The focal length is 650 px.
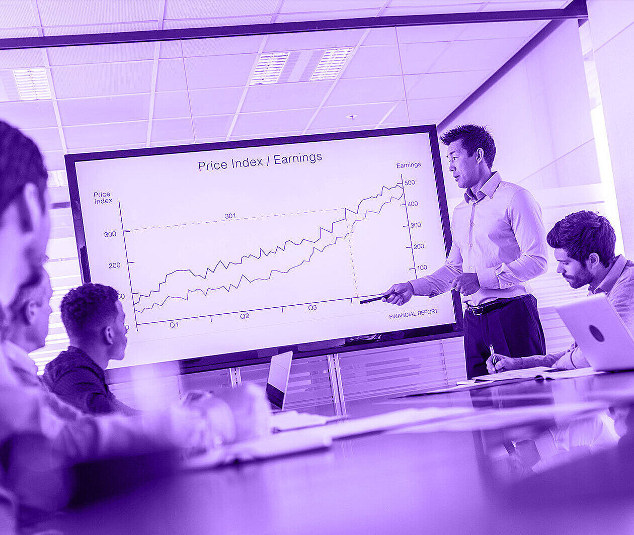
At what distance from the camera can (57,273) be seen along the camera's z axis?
4.31 m

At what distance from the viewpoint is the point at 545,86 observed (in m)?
4.55

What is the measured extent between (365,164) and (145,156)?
3.83 ft

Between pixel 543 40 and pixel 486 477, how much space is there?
15.1 ft

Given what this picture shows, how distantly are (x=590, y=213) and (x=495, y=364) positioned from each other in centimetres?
68

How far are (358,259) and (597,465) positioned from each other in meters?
2.87

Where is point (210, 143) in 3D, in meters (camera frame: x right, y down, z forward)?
(-0.56, -0.65, 3.40)

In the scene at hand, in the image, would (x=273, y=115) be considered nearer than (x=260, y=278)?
No

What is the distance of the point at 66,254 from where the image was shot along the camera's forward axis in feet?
14.1

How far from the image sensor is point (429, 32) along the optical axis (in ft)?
14.3

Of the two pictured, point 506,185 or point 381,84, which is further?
point 381,84

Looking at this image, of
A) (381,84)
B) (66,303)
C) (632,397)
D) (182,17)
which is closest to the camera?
(632,397)

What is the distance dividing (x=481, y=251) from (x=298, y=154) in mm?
1093

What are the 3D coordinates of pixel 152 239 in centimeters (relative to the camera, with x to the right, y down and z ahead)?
(-83, -14, 329)

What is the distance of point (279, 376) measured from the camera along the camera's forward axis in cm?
246

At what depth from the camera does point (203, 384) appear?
11.1 feet

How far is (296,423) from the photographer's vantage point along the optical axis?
142cm

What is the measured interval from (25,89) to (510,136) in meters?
3.30

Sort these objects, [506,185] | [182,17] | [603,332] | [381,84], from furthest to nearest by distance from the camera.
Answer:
[381,84], [182,17], [506,185], [603,332]

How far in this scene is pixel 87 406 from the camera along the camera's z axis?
5.87 feet

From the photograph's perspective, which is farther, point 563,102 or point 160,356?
point 563,102

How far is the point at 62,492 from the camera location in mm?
652

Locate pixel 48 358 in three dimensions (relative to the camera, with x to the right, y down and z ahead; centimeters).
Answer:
(-174, 59, 421)
